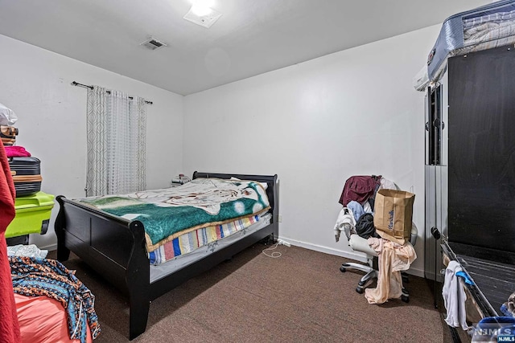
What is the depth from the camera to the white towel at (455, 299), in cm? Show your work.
Edge pixels: (450, 260), (457, 327)
Physical size across the line of sight ≈ 33.1 cm
Size in pixels = √((457 - 450)² + (327 - 260)²) = 67 px
Focal length ≈ 220 px
Depth = focal length × physical size / size in pixels = 220 × 33.1 / 67 = 108.7 cm
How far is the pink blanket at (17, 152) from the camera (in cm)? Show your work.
Edge pixels: (6, 154), (29, 153)
Physical size across the line of sight ≈ 20.0 cm
Size in pixels = √((29 - 6)² + (154 - 153)²) = 23 px
Depth = focal length × physical size / size in pixels = 220 × 20.0 / 23 = 191.3 cm
